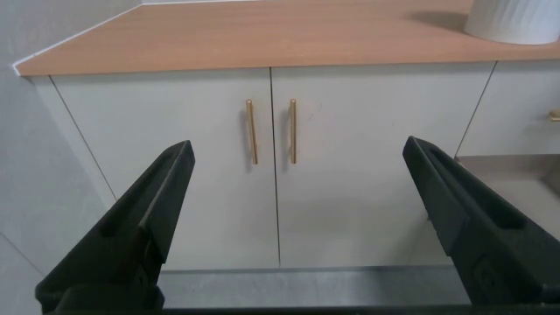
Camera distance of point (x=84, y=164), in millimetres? 636
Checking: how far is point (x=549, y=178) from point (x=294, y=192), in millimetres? 722
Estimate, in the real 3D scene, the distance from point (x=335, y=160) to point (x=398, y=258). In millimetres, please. 480
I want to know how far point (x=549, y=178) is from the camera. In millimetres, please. 773
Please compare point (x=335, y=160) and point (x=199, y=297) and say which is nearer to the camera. point (x=335, y=160)
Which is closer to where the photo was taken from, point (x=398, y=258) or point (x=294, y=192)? point (x=294, y=192)
